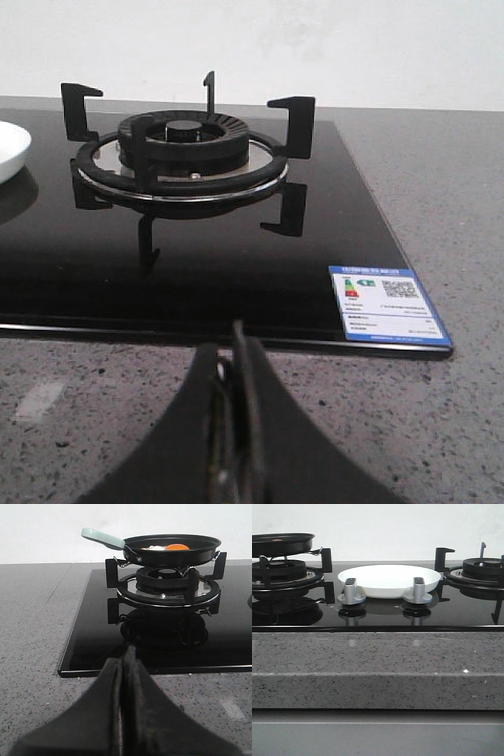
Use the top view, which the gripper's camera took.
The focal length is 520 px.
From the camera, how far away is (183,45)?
2.158ft

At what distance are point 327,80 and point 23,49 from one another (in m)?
0.398

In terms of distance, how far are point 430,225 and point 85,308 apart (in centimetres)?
24.3

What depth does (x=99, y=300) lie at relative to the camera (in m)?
0.255

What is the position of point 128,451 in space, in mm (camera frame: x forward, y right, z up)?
(185, -44, -71)

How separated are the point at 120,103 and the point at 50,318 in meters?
0.494

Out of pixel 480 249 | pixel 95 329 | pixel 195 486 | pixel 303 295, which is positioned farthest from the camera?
pixel 480 249

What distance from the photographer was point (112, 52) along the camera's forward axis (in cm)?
66.1

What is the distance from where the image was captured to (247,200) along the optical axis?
1.247ft

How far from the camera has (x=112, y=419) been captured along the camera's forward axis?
197 millimetres

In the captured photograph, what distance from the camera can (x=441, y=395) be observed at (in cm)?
22.1

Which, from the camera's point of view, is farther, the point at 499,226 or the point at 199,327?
the point at 499,226

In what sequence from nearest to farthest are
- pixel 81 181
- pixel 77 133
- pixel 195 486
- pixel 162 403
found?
1. pixel 195 486
2. pixel 162 403
3. pixel 81 181
4. pixel 77 133

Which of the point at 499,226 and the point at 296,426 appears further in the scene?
the point at 499,226

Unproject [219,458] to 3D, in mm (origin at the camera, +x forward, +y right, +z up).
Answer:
(73, -5, -29)

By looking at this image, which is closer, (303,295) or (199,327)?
(199,327)

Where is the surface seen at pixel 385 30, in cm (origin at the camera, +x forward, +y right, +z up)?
(65.3, 16.6, 27.5)

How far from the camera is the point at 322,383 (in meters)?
0.221

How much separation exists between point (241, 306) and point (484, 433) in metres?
0.114

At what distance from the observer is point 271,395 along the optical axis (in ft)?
0.290

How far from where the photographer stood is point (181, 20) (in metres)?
0.644

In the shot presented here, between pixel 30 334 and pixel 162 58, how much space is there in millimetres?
520

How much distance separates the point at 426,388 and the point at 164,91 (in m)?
0.570
